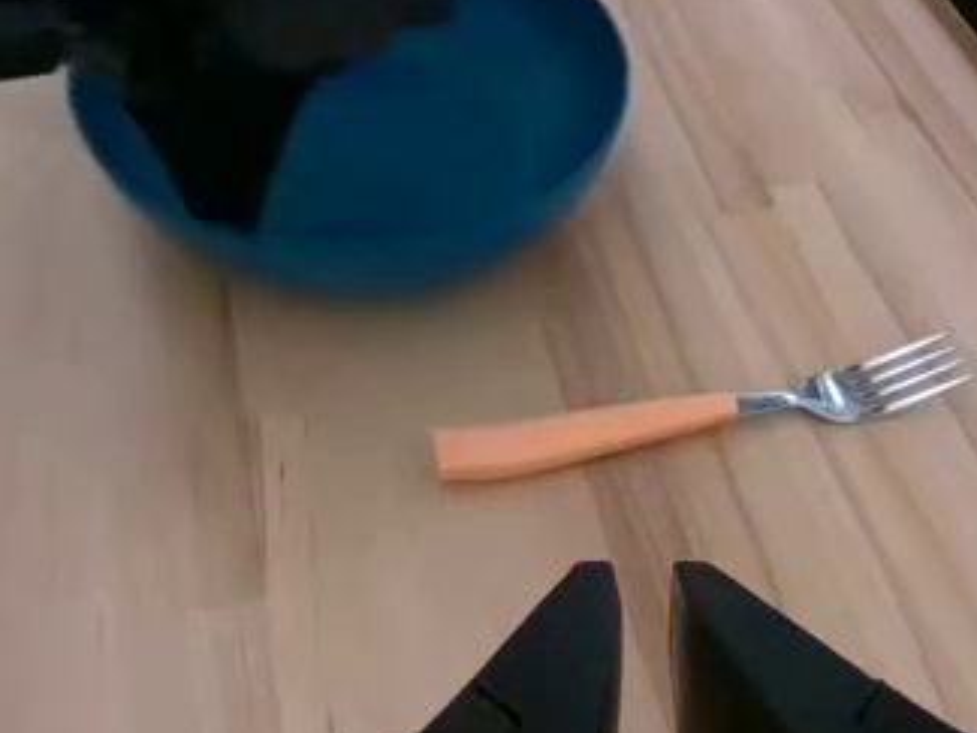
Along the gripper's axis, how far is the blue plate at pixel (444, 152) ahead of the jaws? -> 34.1 cm in the pointing direction.
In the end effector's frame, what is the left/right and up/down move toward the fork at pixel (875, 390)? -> You'd move 10.7 cm to the right and 5.9 cm down.
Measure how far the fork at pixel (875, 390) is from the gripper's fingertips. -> Roughly 28.6 cm.
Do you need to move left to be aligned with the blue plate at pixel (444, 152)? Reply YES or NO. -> YES
